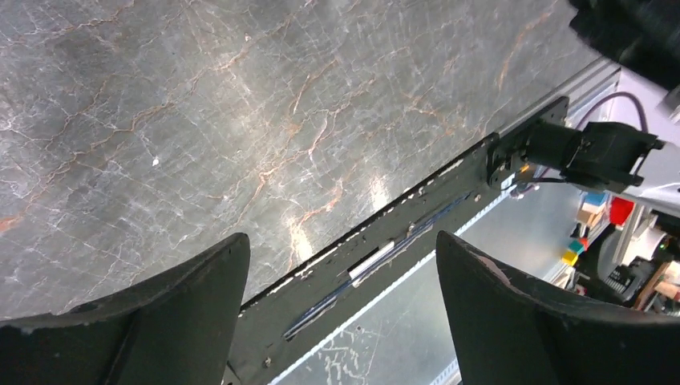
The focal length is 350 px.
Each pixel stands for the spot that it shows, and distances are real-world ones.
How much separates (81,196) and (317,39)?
19.6 centimetres

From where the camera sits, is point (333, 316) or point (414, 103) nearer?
point (414, 103)

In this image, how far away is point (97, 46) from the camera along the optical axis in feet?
0.634

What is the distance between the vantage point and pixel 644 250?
120.5cm

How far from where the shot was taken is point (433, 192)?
440 millimetres

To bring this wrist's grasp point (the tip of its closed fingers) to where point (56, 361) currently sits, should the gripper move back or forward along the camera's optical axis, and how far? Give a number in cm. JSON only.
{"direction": "back", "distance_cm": 9.8}

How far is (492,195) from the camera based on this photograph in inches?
20.88

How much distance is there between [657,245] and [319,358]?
1.342m

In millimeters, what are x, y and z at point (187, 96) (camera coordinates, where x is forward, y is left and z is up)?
(230, 106, 65)

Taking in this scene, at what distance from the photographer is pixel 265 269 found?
0.327 metres

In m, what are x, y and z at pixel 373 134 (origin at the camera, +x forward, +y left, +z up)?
(0.343, -0.027, 0.059)

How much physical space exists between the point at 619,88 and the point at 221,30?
0.772m

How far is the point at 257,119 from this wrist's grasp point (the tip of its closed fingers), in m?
0.153

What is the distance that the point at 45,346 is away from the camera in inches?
1.87

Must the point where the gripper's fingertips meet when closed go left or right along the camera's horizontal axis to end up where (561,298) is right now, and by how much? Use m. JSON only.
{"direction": "right", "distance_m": 0.049}

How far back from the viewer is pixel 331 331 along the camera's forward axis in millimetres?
419

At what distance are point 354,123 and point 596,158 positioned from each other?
1.061 ft

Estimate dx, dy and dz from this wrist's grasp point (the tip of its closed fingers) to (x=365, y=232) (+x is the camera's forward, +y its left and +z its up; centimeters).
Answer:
(24.1, -2.4, -2.5)

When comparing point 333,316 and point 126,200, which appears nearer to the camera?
point 126,200

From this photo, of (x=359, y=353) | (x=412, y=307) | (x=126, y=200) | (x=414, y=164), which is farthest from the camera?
(x=412, y=307)

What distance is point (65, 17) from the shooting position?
18.1cm

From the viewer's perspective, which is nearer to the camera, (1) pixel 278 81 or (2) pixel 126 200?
(2) pixel 126 200

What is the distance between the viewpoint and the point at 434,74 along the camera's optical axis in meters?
0.360

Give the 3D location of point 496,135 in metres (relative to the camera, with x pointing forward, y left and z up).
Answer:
(0.479, -0.210, 0.081)

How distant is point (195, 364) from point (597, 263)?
1.794 metres

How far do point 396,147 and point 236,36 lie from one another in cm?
19.5

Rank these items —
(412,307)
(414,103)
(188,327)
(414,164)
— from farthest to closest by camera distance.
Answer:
(412,307) → (414,164) → (414,103) → (188,327)
